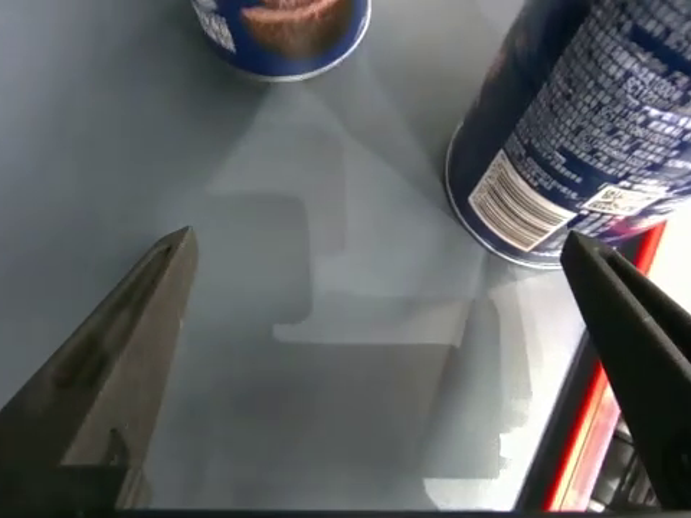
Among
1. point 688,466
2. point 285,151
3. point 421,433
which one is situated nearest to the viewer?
point 688,466

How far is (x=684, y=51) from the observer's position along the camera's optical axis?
0.066 metres

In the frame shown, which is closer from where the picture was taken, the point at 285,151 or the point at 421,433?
the point at 421,433

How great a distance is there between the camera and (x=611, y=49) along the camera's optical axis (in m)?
0.074

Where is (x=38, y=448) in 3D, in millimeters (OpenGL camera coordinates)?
(-44, -27, -66)

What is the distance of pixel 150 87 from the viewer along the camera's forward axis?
182 mm

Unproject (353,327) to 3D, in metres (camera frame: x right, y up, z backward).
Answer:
(0.003, -0.023, -0.154)

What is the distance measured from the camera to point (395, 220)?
16.4cm

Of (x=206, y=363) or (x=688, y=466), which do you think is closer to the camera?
(x=688, y=466)

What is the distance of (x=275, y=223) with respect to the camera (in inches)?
6.50

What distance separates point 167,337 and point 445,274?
0.091 meters

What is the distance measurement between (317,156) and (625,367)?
4.64 inches

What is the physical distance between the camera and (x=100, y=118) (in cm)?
17.9

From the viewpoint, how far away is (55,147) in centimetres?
17.6

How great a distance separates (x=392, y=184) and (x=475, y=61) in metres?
0.061

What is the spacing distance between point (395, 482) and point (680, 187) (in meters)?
0.107

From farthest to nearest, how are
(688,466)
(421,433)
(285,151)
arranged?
(285,151) → (421,433) → (688,466)

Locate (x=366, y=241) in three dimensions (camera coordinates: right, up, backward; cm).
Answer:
(0.7, 0.6, -16.2)

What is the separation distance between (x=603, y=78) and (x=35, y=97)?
0.644 feet

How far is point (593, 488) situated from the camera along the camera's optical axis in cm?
14.0

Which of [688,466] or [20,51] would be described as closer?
[688,466]

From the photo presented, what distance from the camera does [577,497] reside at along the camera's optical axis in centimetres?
13.8

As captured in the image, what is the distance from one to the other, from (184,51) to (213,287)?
97 millimetres
